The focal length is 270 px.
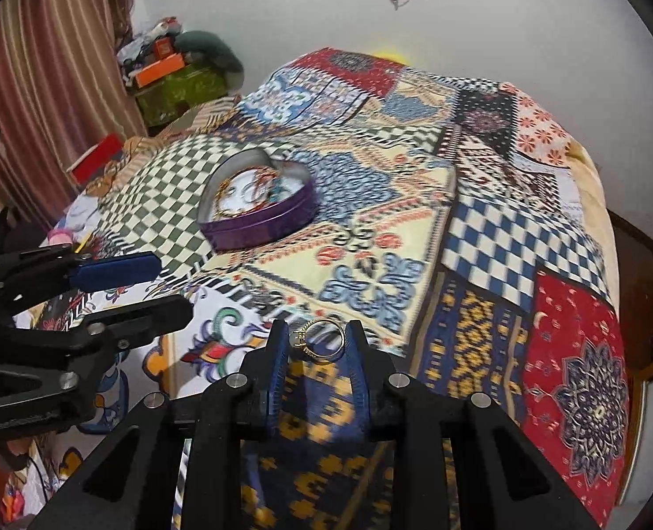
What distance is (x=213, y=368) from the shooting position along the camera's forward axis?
0.408 feet

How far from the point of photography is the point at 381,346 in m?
0.129

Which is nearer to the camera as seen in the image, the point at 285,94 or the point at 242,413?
the point at 242,413

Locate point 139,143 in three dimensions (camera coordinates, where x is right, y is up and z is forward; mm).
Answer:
(-686, 454, 763)

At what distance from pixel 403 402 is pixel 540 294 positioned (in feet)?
0.567

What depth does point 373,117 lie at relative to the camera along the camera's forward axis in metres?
0.445

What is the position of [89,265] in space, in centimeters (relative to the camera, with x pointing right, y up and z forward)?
(-12.8, -0.1, 10.7)

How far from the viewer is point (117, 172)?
685 mm

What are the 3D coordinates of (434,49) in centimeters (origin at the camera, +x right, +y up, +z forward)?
(51.0, 97.1, 87.5)

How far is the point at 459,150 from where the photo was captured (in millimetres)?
307

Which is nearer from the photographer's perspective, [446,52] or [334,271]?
[334,271]

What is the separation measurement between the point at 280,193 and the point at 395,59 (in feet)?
4.151

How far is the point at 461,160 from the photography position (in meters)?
0.293

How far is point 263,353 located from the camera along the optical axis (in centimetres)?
9.2

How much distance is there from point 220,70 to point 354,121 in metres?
1.454

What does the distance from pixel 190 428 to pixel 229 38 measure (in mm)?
1825

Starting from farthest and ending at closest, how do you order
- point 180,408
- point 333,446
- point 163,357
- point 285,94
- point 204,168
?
1. point 285,94
2. point 204,168
3. point 163,357
4. point 333,446
5. point 180,408

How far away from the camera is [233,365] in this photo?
12.7 cm

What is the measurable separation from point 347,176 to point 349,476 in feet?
0.754

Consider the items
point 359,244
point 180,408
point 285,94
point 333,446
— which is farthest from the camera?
point 285,94

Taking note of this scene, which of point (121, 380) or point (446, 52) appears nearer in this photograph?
point (121, 380)

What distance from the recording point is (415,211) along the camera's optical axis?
0.183 metres

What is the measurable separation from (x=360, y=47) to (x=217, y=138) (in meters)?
1.165
